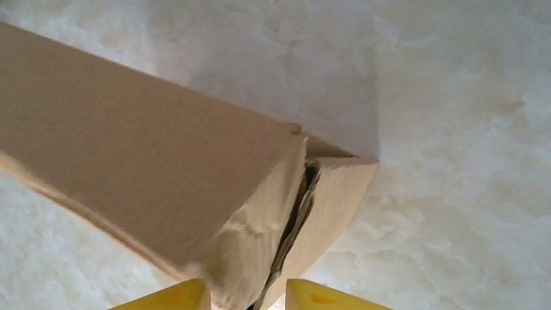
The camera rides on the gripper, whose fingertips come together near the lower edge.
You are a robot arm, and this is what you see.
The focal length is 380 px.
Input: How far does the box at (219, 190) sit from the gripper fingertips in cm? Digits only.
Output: 3.0
